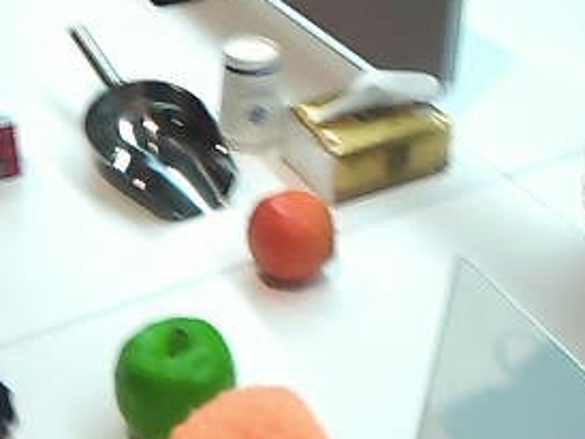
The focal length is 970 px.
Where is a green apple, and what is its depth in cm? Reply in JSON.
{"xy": [174, 365], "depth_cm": 61.2}
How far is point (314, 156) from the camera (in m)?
0.900
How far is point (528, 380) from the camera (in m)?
0.420
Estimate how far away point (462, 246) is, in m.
0.851
